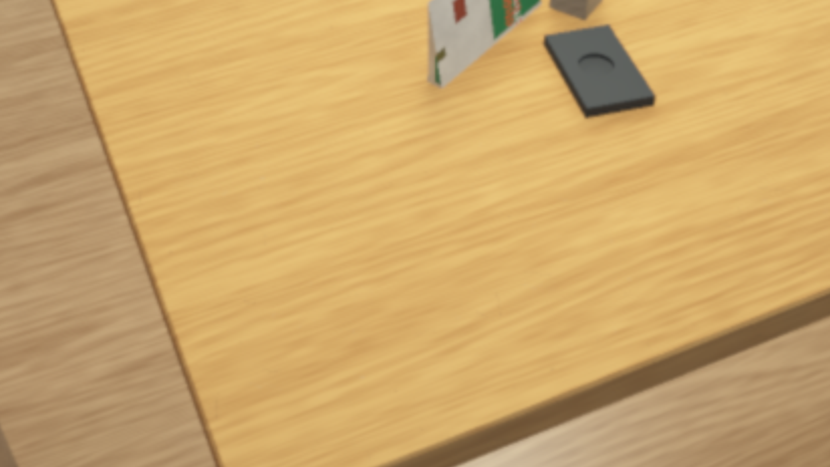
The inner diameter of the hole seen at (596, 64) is 25 mm.
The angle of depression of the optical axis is 48 deg.
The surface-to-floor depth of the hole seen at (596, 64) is 3 mm.
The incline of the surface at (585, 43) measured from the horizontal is 1 deg.
